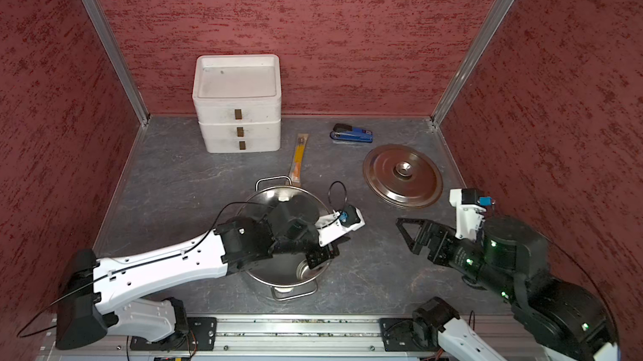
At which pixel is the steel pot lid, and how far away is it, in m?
(403, 176), 1.038 m
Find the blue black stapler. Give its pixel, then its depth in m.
(342, 131), 1.186 m
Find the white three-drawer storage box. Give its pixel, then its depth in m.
(237, 99), 0.931 m
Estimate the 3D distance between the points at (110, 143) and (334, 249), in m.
0.83
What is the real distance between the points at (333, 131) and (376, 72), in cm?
26.4
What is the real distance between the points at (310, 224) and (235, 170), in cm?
61.3
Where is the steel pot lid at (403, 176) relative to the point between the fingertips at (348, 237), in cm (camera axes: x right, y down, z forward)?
27.6, -9.1, 38.4
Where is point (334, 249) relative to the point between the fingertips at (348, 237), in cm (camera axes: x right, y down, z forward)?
-4.4, -0.3, -8.4
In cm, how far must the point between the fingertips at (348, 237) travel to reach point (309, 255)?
10.4
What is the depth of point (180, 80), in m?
1.14
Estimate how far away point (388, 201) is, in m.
0.99
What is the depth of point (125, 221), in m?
0.95
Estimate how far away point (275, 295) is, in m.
0.67
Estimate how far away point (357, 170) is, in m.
1.08
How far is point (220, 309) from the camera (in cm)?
79.1
